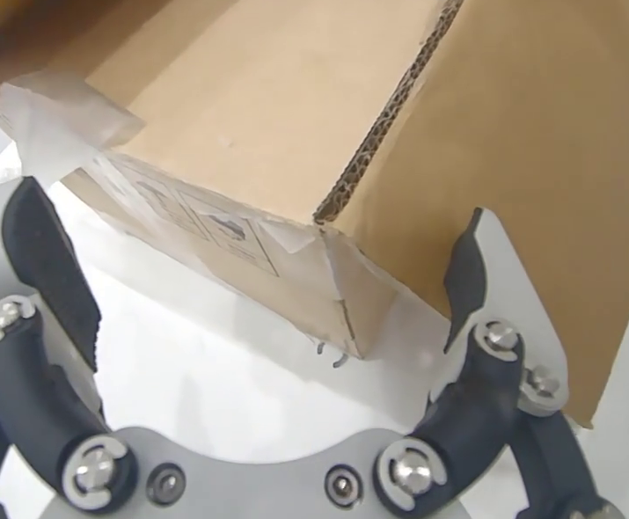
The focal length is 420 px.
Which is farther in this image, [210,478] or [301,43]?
[301,43]

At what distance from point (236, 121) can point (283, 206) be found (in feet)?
0.13

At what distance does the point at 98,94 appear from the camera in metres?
0.15

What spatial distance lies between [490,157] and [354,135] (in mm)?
46

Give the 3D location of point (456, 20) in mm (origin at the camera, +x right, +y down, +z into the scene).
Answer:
(47, -78, 134)

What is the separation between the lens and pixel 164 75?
151 mm

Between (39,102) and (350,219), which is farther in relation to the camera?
(39,102)

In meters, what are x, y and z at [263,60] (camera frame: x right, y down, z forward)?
(-0.018, -0.073, 0.144)

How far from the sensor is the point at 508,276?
10.5 cm

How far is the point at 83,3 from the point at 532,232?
23.6 cm

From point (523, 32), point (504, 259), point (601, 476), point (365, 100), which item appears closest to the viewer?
point (504, 259)

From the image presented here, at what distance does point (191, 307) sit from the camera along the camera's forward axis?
29.5cm

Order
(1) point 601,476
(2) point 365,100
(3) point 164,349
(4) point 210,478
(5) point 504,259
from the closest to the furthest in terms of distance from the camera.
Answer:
(4) point 210,478 < (5) point 504,259 < (2) point 365,100 < (1) point 601,476 < (3) point 164,349

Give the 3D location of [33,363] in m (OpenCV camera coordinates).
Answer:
(-0.049, 0.019, 0.070)

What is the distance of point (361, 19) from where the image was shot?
0.476ft

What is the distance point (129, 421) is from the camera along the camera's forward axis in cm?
26.9

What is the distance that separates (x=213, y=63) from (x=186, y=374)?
202 mm

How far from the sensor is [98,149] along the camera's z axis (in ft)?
0.47

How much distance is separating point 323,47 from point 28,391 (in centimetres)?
13.3

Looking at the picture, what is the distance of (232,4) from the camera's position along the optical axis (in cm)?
16.2

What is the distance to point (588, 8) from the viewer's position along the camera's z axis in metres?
0.18

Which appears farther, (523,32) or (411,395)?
(411,395)

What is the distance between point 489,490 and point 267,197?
0.19 meters
